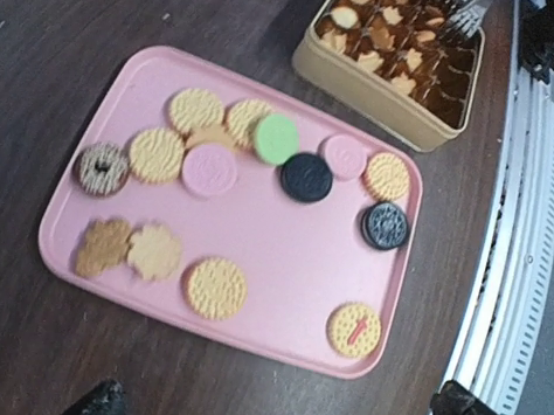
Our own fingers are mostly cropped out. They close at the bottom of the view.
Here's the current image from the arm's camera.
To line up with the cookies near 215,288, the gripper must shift left.
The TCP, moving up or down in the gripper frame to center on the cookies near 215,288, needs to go 9.7 cm down.
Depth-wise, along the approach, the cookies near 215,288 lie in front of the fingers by 18.3 cm.
